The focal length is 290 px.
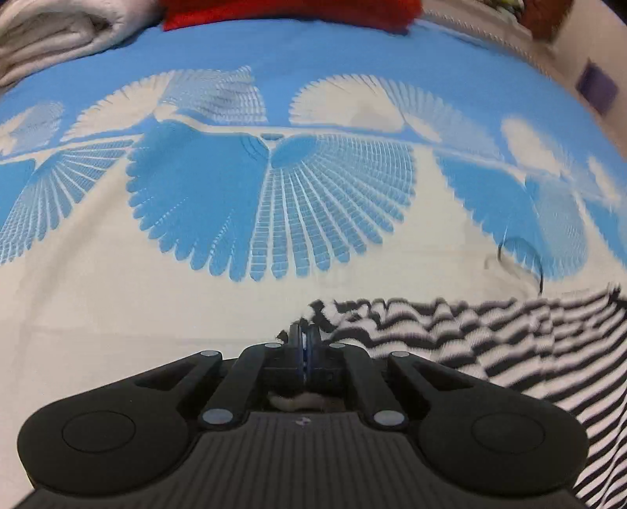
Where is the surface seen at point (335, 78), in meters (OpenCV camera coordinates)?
(0.039, -0.243, 0.330)

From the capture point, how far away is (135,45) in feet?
1.25

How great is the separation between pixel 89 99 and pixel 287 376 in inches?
18.28

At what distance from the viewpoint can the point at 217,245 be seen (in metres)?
0.20

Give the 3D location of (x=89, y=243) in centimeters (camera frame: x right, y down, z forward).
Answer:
(-17.8, -1.5, 18.9)

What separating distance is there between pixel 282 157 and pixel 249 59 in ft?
0.76

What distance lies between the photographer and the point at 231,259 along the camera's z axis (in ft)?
0.65

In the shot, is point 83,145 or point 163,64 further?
point 163,64

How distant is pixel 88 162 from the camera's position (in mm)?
229

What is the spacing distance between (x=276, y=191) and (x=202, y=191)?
0.06 metres

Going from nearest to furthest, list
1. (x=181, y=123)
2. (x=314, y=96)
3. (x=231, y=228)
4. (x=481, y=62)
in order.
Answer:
1. (x=231, y=228)
2. (x=181, y=123)
3. (x=314, y=96)
4. (x=481, y=62)

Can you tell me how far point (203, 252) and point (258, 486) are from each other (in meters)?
0.18

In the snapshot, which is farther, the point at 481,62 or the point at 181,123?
the point at 481,62

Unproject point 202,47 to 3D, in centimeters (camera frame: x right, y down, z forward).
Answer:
(-17.2, -35.7, 36.2)

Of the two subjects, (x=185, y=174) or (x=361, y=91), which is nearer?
(x=185, y=174)

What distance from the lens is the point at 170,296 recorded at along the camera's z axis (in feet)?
0.59

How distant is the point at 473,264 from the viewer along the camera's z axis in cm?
20.9

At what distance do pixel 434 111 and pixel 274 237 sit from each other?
28.9 cm

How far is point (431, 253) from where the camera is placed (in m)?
0.21

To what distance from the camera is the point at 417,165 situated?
263 millimetres

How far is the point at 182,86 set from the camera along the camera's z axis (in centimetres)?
29.8

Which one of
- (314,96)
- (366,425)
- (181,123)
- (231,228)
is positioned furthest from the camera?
(314,96)

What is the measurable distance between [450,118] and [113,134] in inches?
16.41
